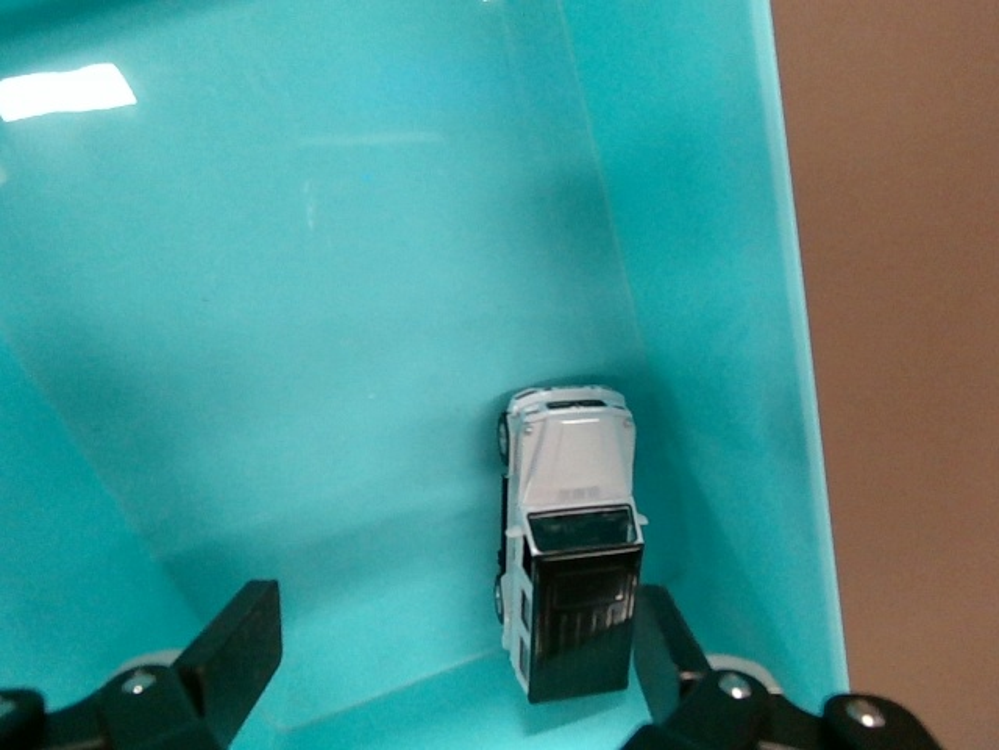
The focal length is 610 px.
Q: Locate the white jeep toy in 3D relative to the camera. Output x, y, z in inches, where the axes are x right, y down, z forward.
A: (1.0, 2.4, 8.8)
